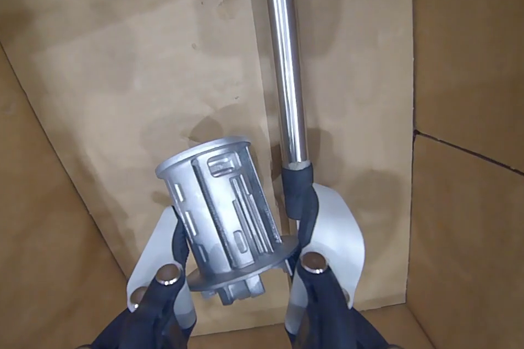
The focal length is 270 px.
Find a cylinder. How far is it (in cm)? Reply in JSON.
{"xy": [221, 201], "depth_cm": 10.6}
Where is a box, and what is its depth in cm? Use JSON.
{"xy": [483, 67], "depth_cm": 9.1}
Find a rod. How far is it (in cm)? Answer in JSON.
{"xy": [285, 67], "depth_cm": 12.9}
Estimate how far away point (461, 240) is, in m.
0.130
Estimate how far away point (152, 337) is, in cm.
7.1
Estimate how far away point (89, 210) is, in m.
0.182
